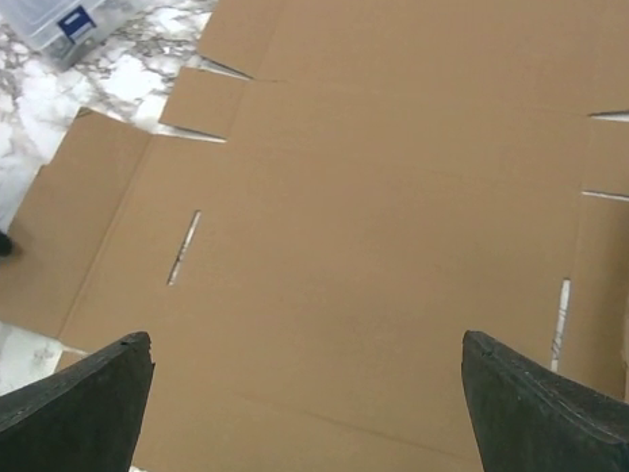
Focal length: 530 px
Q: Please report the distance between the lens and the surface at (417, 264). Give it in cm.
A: 34.3 cm.
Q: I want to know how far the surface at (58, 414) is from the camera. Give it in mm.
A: 97 mm from the camera.
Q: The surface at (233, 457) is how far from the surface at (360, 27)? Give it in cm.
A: ~34.1 cm
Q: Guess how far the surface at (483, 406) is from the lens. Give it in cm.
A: Roughly 12.6 cm.
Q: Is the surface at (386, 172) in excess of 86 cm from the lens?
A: no
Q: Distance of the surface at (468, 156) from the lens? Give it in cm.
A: 37.0 cm or so.
